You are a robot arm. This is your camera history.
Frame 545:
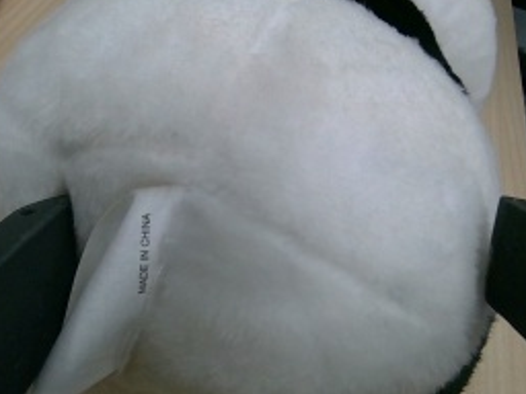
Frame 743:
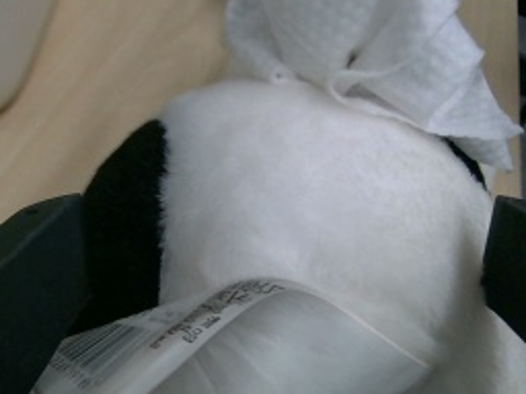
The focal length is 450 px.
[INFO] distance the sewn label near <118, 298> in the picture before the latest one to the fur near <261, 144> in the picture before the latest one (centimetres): 3.3
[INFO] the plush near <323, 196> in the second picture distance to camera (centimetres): 12.8
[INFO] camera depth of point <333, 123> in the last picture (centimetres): 14.1
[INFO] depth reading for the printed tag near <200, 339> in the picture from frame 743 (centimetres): 8.0
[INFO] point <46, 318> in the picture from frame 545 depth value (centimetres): 6.9
